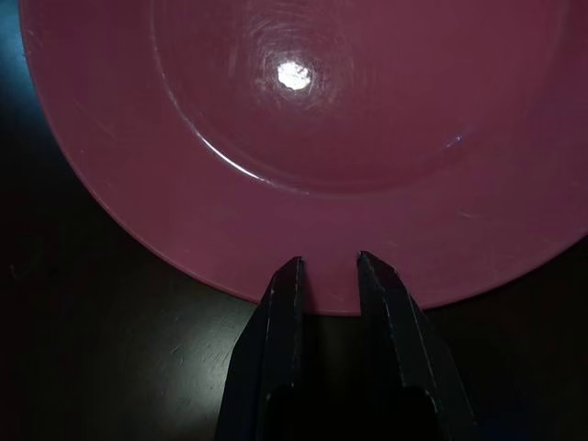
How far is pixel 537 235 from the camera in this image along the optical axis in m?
0.102

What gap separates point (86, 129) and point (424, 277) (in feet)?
0.364

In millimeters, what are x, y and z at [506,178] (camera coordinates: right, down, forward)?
(62, -10, 112)

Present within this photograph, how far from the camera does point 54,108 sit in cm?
11.7

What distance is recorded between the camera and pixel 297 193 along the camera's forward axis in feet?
0.403

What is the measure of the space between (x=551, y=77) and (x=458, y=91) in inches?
1.03

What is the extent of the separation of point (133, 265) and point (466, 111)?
0.121m

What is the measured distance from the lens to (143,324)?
4.80 inches

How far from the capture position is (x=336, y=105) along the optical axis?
0.122 meters

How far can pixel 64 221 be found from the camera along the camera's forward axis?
135 mm

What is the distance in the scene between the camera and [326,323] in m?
0.105

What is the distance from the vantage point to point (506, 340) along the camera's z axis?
11.3 cm

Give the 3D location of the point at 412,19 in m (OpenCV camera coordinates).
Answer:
(0.037, -0.062, 0.121)

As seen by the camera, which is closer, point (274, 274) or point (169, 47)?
point (274, 274)

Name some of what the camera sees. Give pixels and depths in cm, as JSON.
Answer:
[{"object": "plate", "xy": [304, 138], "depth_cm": 12.4}]

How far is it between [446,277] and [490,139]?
0.048m
